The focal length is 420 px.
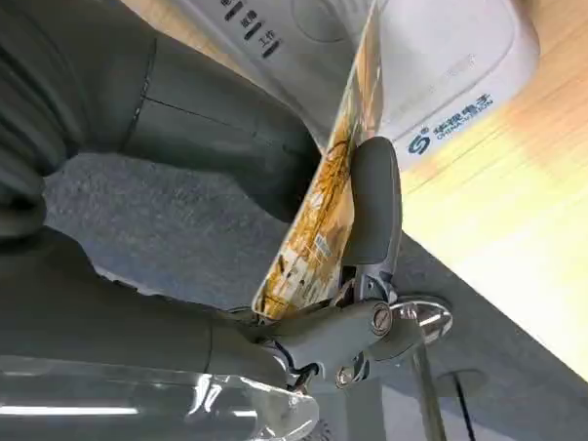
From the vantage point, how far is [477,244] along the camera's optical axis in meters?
0.25

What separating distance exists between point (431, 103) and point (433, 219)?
92mm

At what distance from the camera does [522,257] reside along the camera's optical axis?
25.4cm

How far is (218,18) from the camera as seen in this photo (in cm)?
13.7

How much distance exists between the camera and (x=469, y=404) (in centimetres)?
225.2

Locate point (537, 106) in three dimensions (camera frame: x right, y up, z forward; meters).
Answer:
(0.113, 0.053, 0.186)

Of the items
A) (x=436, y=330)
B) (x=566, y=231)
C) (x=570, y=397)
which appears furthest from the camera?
(x=570, y=397)

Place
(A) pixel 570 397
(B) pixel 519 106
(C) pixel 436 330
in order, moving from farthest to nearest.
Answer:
(A) pixel 570 397 > (C) pixel 436 330 > (B) pixel 519 106

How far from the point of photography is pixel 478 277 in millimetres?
268

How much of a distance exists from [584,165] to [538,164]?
0.03 m

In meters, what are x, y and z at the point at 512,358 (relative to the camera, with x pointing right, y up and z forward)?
(1.053, -0.666, 1.920)

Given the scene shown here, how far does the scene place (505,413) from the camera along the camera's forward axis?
92.73 inches

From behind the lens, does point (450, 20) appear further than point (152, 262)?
No

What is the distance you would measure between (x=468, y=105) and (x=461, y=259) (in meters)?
0.13

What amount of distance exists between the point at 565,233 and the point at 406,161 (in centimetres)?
13.8

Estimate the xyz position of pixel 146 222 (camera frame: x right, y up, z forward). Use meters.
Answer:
(-0.442, -0.008, 1.328)

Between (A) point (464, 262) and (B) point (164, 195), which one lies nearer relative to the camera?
(A) point (464, 262)

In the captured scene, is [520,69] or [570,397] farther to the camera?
[570,397]

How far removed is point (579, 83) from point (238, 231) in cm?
121.9

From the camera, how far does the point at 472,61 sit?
14.5cm

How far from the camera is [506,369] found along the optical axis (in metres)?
2.00

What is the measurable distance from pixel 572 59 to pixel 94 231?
139.0 centimetres

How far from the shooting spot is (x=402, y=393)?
7.014ft
